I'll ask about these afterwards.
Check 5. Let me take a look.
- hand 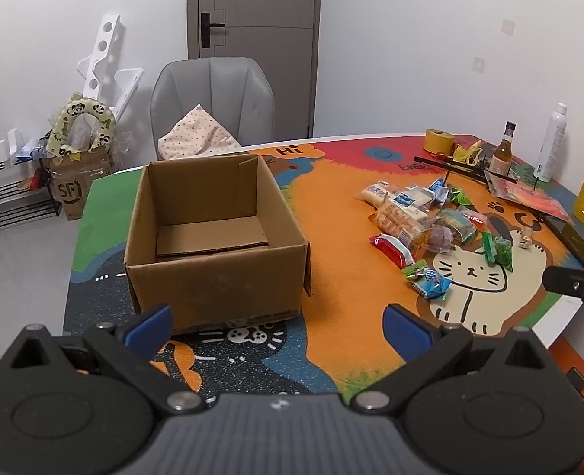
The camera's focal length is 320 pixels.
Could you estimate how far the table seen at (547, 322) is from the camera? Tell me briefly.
The table seen at (547, 322) sits 32.1 centimetres from the camera.

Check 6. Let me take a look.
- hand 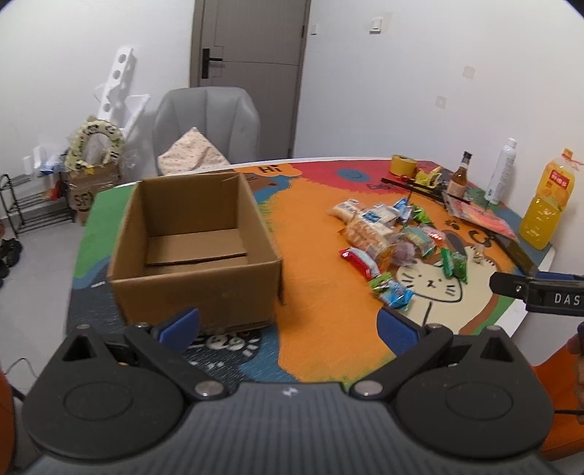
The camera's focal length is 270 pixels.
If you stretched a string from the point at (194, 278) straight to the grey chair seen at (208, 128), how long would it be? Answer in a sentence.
The estimated distance from the grey chair seen at (208, 128) to the point at (194, 278) is 109.0 centimetres.

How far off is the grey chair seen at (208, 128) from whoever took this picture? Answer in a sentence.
Along the camera's viewing axis, the grey chair seen at (208, 128) is 111.0 centimetres out.

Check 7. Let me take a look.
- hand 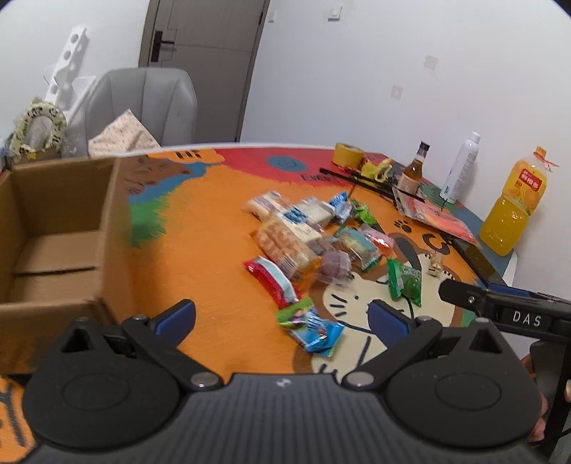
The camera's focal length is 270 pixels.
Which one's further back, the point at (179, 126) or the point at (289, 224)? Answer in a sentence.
Between the point at (179, 126) and the point at (289, 224), the greater distance from the camera belongs to the point at (179, 126).

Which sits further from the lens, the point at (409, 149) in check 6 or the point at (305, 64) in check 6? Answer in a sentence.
Of the point at (305, 64) in check 6 and the point at (409, 149) in check 6, the more distant from the viewpoint is the point at (305, 64) in check 6.

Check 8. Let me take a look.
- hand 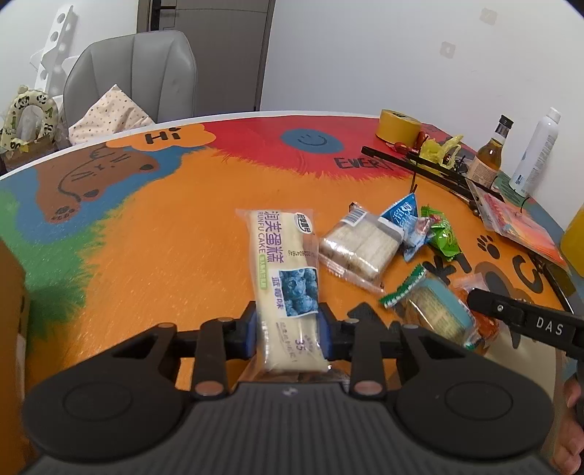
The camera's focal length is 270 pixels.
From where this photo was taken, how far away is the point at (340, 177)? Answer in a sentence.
The image puts the point at (340, 177) at a depth of 32.1 centimetres.

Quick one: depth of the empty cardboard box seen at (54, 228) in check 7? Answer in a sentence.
Seen from the camera, the empty cardboard box seen at (54, 228) in check 7 lies at a depth of 24.4 centimetres.

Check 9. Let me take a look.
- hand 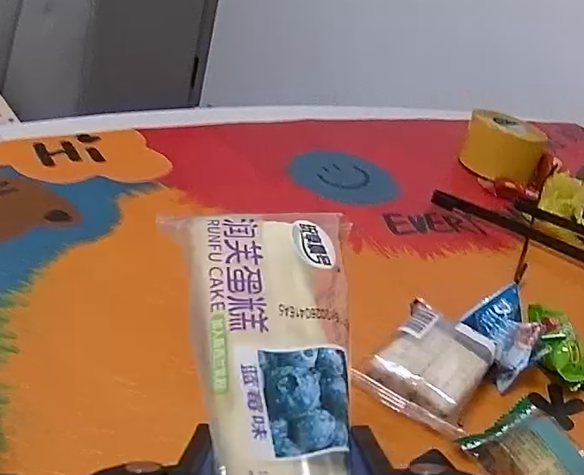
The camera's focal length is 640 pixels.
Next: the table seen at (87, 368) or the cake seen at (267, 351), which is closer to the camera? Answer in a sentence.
From the camera's viewpoint, the closer of the table seen at (87, 368) and the cake seen at (267, 351) is the cake.

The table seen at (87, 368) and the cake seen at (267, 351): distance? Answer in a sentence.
The distance separating the table seen at (87, 368) and the cake seen at (267, 351) is roughly 17.9 centimetres.

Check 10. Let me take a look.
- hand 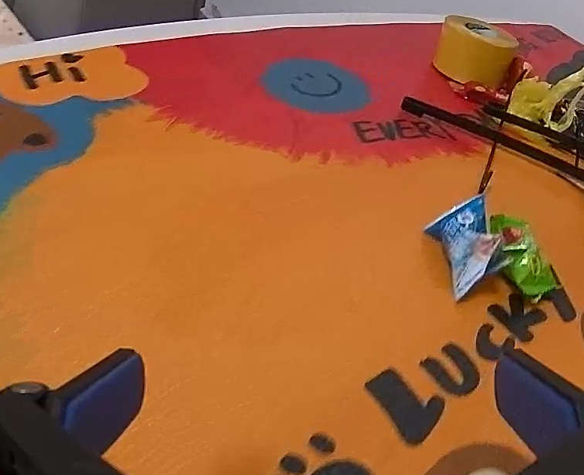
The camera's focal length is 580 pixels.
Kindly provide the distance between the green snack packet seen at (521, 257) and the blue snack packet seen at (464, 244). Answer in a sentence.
A straight line from the green snack packet seen at (521, 257) to the blue snack packet seen at (464, 244) would be 4.1 centimetres long.

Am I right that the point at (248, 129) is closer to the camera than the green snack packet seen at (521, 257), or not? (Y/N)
N.

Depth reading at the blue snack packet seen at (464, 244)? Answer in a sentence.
The blue snack packet seen at (464, 244) is at a depth of 33.1 centimetres.

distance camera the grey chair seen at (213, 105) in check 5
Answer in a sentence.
Relative to the camera, the grey chair seen at (213, 105) in check 5 sits at a depth of 116.8 centimetres.

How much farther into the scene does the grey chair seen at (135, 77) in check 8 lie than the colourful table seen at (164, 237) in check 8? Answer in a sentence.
The additional distance from the camera to the grey chair seen at (135, 77) in check 8, beyond the colourful table seen at (164, 237) in check 8, is 47.8 centimetres.

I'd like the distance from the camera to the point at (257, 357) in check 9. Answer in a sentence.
The depth of the point at (257, 357) in check 9 is 15.2 centimetres.

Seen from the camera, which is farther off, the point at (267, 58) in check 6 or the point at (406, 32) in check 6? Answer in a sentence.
In terms of distance to the camera, between the point at (267, 58) in check 6 and the point at (406, 32) in check 6 the larger belongs to the point at (267, 58) in check 6.

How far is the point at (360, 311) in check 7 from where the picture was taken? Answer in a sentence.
From the look of it, the point at (360, 311) in check 7 is 28.7 centimetres from the camera.

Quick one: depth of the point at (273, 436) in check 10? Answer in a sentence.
The distance between the lens and the point at (273, 436) in check 10 is 25.1 centimetres.

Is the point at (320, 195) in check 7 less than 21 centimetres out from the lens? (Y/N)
N.

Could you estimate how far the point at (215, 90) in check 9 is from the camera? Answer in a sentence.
The distance between the lens and the point at (215, 90) in check 9 is 208.9 centimetres.

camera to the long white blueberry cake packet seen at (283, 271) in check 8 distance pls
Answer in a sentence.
The long white blueberry cake packet seen at (283, 271) in check 8 appears at a camera distance of 15.6 centimetres.

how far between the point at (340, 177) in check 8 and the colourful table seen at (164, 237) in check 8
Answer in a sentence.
Taking depth into account, the point at (340, 177) in check 8 and the colourful table seen at (164, 237) in check 8 are 21.5 centimetres apart.

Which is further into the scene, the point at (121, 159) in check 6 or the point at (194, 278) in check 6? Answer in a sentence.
Of the point at (121, 159) in check 6 and the point at (194, 278) in check 6, the one sitting further away is the point at (121, 159) in check 6.

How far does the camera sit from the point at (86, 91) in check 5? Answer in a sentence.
The z-distance from the camera to the point at (86, 91) in check 5 is 145.9 centimetres.

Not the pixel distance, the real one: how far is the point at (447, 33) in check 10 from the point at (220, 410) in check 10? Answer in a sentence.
A straight line from the point at (447, 33) in check 10 to the point at (220, 410) in check 10 would be 44.2 centimetres long.

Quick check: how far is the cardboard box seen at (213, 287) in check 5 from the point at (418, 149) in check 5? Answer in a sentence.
From the cardboard box seen at (213, 287) in check 5 to the point at (418, 149) in check 5 it is 70.9 centimetres.

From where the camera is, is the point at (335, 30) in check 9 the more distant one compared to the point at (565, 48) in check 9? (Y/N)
Y.

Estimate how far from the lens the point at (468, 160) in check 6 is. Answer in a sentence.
Measured from the camera, the point at (468, 160) in check 6 is 61.0 centimetres away.

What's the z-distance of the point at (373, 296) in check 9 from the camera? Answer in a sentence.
The estimated depth of the point at (373, 296) in check 9 from the camera is 40.3 centimetres.

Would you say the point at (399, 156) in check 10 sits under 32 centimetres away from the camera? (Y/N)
N.

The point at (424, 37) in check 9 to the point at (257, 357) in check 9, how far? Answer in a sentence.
The 3D distance between the point at (424, 37) in check 9 and the point at (257, 357) in check 9 comes to 121.0 centimetres.

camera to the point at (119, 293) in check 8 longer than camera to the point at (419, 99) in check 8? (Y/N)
N.

